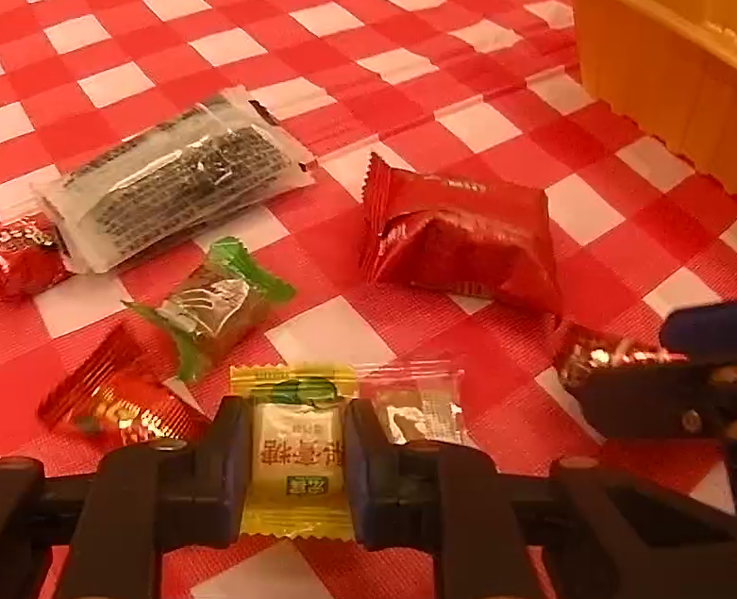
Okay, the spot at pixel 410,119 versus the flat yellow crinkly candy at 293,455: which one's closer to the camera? The flat yellow crinkly candy at 293,455
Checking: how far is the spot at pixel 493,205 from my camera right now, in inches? Roughly 8.0 inches
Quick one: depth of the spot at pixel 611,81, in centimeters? Roughly 27.4 centimeters
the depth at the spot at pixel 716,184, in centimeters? Roughly 26.3 centimeters
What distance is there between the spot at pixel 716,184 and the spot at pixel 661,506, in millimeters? Roughly 219 millimeters
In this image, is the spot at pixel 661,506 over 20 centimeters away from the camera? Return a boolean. False
